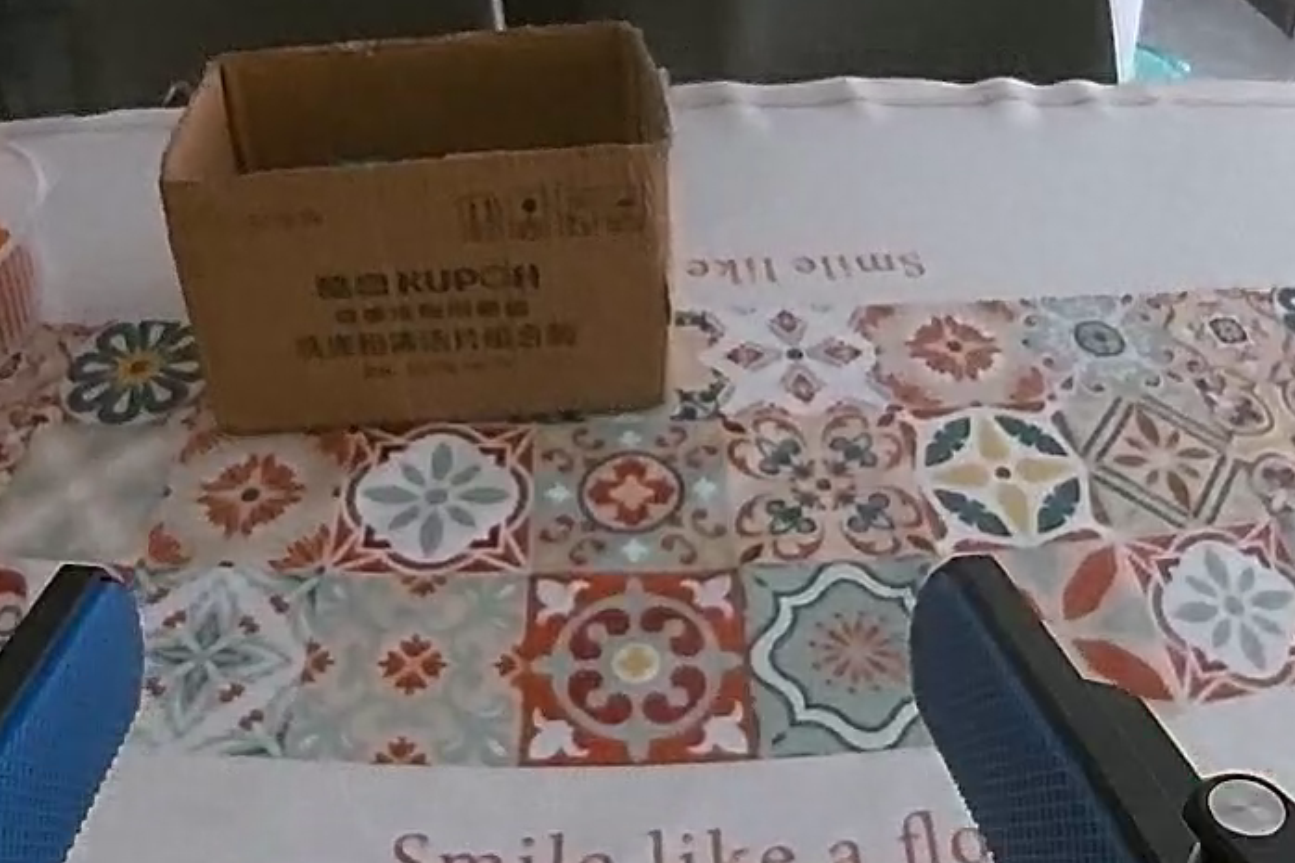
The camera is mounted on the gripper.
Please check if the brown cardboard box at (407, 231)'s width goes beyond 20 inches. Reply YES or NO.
NO
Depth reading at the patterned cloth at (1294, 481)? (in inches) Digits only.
19.2
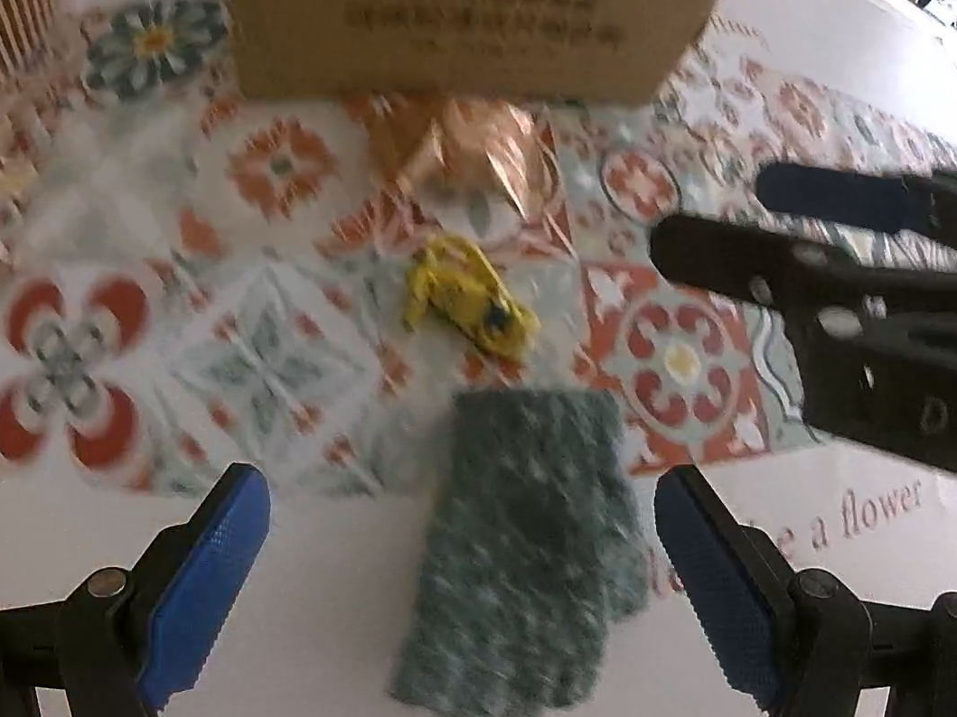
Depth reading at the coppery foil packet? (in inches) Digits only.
9.0
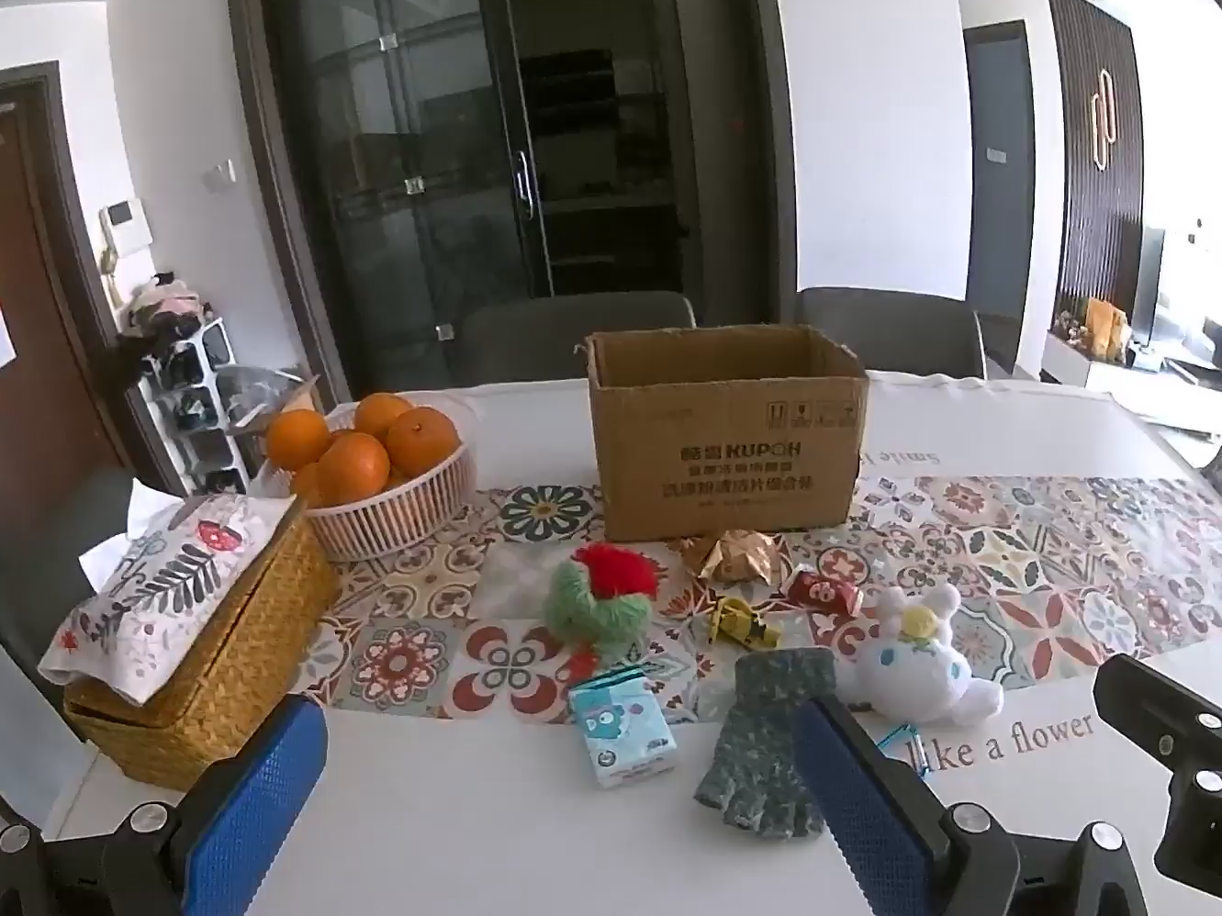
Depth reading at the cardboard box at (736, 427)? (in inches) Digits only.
17.1
